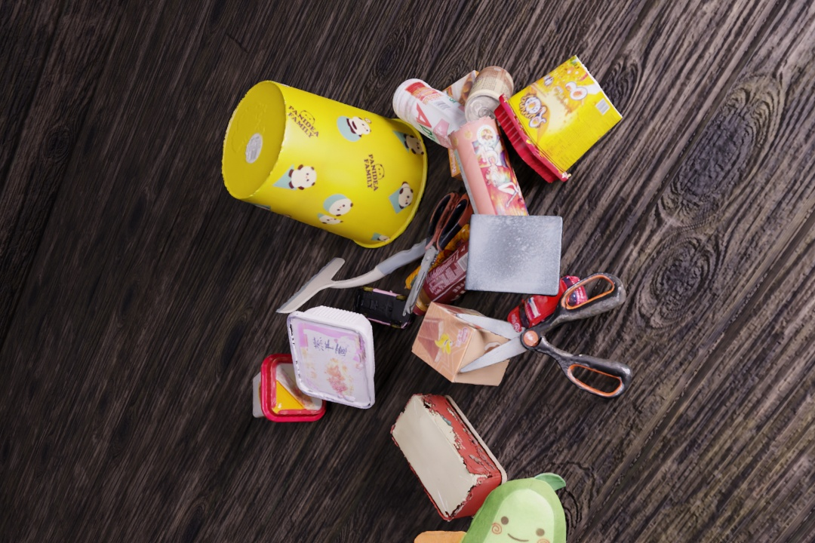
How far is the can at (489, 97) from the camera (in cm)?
97.4
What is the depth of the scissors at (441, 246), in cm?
100.4
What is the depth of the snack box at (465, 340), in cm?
94.1
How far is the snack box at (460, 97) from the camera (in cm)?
105.7
